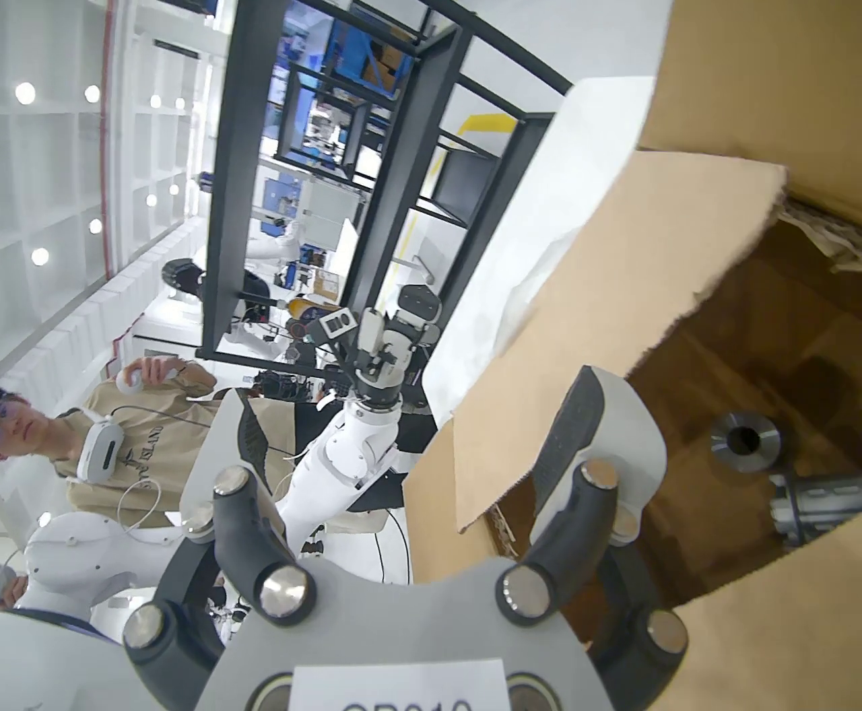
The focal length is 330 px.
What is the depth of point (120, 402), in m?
0.819
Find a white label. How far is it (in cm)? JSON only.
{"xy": [447, 685], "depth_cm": 5.1}
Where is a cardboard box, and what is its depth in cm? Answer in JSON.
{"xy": [698, 289], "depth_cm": 13.4}
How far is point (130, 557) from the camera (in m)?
0.445
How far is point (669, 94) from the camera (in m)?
0.136
